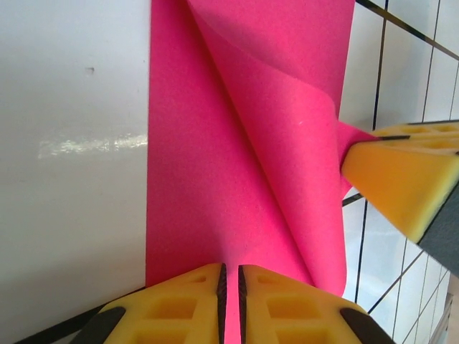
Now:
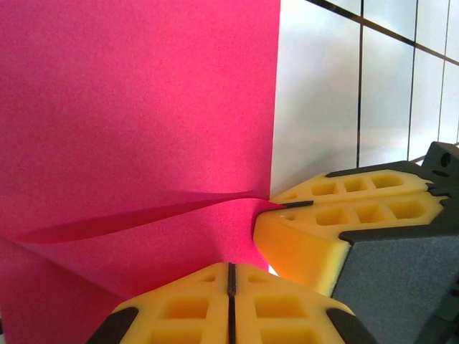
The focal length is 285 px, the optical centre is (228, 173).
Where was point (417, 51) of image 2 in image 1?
[435, 51]
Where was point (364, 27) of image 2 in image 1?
[387, 22]
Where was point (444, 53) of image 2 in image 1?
[458, 54]
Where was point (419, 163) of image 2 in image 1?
hidden
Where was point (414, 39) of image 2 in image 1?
[433, 38]
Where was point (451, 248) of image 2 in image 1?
out of view
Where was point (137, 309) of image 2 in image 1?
on the gripper
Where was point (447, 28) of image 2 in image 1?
out of view
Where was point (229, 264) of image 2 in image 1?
on the gripper
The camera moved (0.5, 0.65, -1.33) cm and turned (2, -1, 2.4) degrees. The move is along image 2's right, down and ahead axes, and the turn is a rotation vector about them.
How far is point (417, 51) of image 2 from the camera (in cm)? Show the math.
Match in image 1: (435, 51)
Lens distortion: small
With the camera's turn undone = (435, 51) rotated by (-2, 1, -2.4) degrees = (434, 53)
Parallax in x = 434 − 417 = 17 px
Pixels from centre = 434 − 228 = 206 px
Depth = (focal length × move right − pixels from centre × move ahead) / parallax = (285 × 0.5 − 206 × (-1.33)) / 17 = (142.5 − (-273.98)) / 17 = 416.48 / 17 = 24.5 cm
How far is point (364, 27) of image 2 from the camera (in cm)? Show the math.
Match in image 1: (387, 22)
Lens distortion: small
With the camera's turn undone = (387, 22) rotated by (-2, 1, -2.4) degrees = (384, 27)
Parallax in x = 384 − 364 = 20 px
Pixels from centre = 384 − 228 = 156 px
Depth = (focal length × move right − pixels from centre × move ahead) / parallax = (285 × 0.5 − 156 × (-1.33)) / 20 = (142.5 − (-207.48)) / 20 = 349.98 / 20 = 17.5 cm
